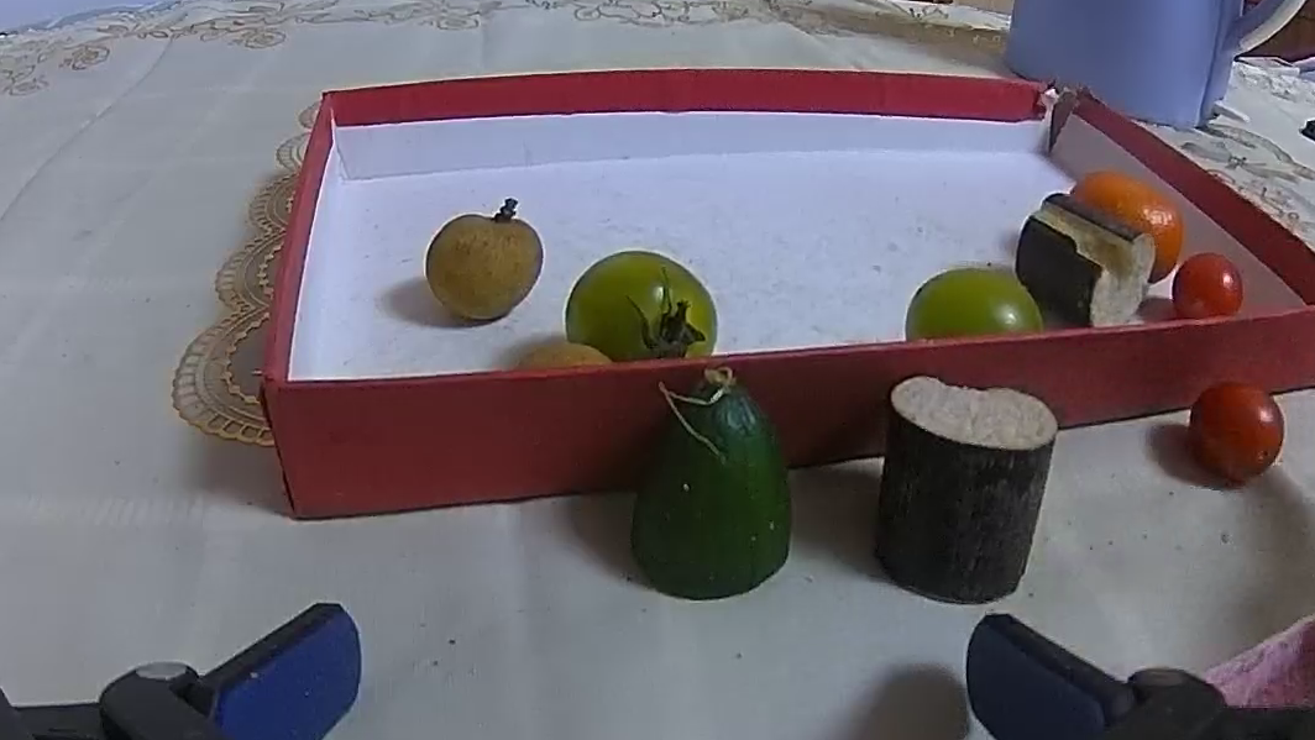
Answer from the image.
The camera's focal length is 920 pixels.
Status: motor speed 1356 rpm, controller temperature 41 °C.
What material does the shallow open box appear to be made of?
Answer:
Cardboard
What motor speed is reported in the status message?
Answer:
1356 rpm
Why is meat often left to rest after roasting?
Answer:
Resting allows the juices to redistribute, so that the meat remains moist when it is carved.
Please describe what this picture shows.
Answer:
A gripper faces a table covered with a pale patterned cloth, on which assorted fruits, vegetables and dark-skinned cut pieces lie in and around a shallow red box, with a light blue jug behind it.
Does the width of the longan at [482, 267] exceed 0.01m? (Y/N)
Answer:
Y
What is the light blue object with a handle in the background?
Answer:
A pitcher or jug
